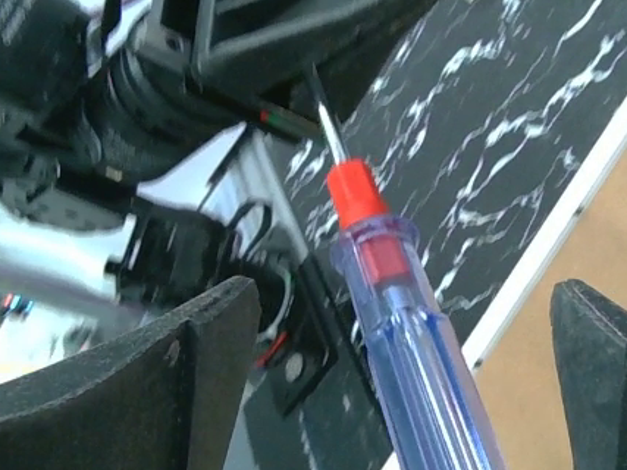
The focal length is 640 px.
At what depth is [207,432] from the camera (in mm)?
123

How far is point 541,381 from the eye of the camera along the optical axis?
0.321m

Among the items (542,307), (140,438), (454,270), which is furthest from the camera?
(454,270)

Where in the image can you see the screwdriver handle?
[428,400]

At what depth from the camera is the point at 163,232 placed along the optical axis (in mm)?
499

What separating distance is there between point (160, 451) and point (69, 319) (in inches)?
38.36

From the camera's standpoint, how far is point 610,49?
379mm

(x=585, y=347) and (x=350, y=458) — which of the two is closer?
(x=585, y=347)

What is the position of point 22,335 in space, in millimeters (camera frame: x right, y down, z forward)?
(-436, 153, 1077)

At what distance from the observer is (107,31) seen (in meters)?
0.287

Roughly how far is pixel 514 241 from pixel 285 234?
29.7 cm

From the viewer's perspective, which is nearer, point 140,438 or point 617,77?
point 140,438

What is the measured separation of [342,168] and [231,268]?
0.366m

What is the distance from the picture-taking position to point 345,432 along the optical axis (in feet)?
1.485

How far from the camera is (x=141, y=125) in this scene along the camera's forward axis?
290mm

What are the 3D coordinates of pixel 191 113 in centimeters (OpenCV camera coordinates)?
(-4.8, -5.0, 27.1)

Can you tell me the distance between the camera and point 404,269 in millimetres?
152

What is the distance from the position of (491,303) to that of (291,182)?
347 mm
